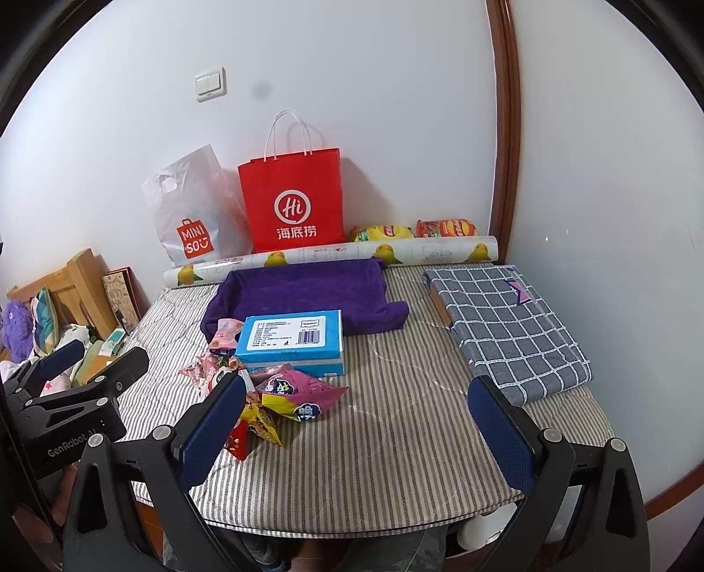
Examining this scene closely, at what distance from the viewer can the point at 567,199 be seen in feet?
1.497

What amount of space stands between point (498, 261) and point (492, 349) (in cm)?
51.6

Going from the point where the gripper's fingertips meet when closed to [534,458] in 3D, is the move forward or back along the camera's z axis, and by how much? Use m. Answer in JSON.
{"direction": "back", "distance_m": 0.073}

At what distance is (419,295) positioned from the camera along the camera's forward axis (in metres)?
0.550

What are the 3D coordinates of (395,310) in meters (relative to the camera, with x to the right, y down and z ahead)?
(0.063, 0.019, 0.443)

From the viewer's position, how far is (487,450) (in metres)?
0.273

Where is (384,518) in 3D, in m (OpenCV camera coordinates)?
(0.029, 0.235, 0.220)

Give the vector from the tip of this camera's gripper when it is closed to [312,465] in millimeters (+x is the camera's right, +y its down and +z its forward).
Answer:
(-55, 162, 147)

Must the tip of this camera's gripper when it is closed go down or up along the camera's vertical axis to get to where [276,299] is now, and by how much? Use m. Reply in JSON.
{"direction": "up", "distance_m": 0.035}

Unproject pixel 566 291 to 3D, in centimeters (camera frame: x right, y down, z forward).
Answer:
(50.6, -1.9, 51.3)

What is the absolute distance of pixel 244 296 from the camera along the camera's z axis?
563 millimetres

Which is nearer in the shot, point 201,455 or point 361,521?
point 201,455

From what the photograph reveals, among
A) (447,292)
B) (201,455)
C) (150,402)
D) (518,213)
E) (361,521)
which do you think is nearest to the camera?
(201,455)

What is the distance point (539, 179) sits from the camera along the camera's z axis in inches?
21.10

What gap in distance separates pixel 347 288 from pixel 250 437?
0.355 m

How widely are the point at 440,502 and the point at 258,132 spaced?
81.9cm

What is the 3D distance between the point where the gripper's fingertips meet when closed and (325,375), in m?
0.270

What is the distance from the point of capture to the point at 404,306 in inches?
17.62

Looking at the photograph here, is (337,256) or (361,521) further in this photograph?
(337,256)

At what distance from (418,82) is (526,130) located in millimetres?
319

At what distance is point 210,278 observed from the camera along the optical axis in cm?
60.3

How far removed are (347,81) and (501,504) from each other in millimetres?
864

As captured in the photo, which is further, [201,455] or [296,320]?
[296,320]

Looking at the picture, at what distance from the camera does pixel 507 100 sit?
1.671 feet

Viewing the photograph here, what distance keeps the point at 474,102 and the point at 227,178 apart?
2.357ft

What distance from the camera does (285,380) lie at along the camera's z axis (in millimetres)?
297

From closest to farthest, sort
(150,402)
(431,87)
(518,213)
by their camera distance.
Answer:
1. (150,402)
2. (431,87)
3. (518,213)
